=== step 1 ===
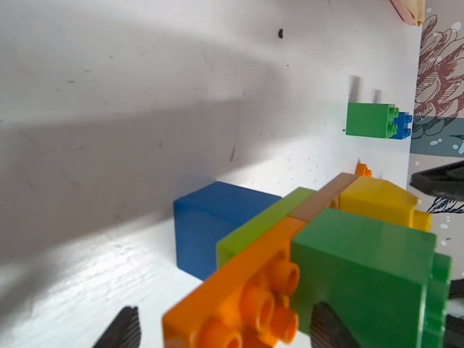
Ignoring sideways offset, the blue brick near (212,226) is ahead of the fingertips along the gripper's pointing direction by 0.039 metres.
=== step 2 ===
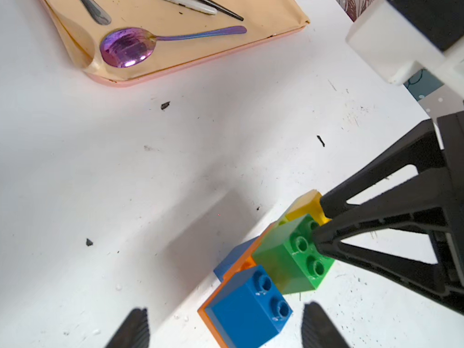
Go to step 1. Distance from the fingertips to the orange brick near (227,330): 0.022 metres.
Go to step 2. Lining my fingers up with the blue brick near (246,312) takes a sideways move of 0.013 metres right.
